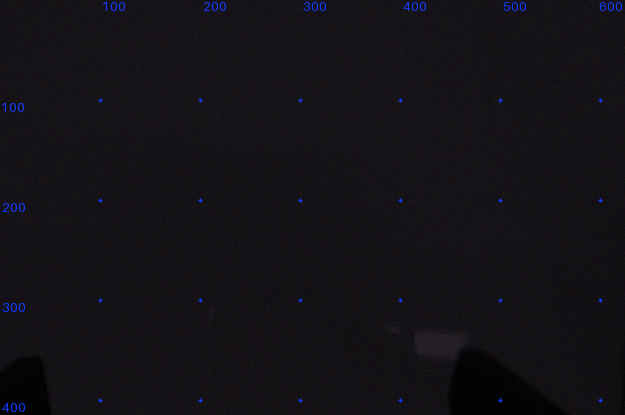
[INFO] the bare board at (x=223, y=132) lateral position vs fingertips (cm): left: 1.1
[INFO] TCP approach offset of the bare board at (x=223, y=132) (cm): 18.2
